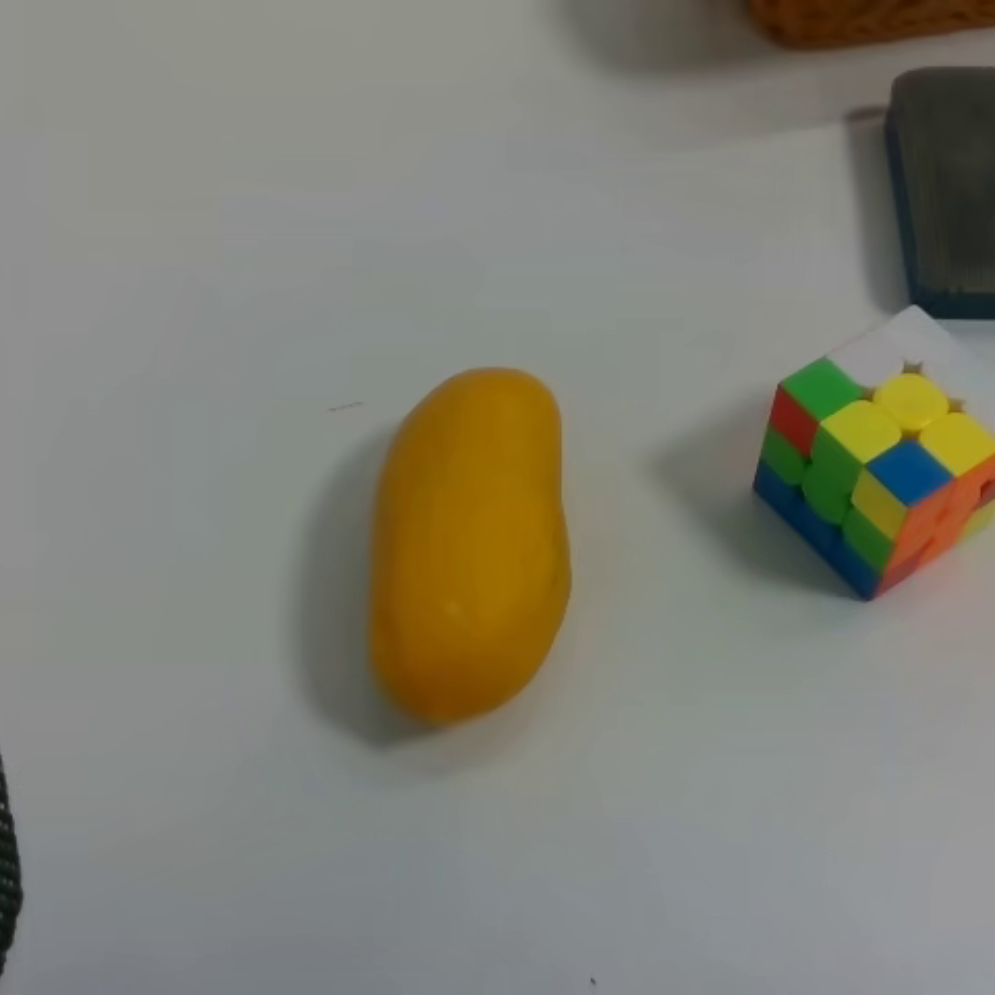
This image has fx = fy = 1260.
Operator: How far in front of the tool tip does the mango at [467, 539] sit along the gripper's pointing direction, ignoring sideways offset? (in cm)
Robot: Approximately 18.2 cm.
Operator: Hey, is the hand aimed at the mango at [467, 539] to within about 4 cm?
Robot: No
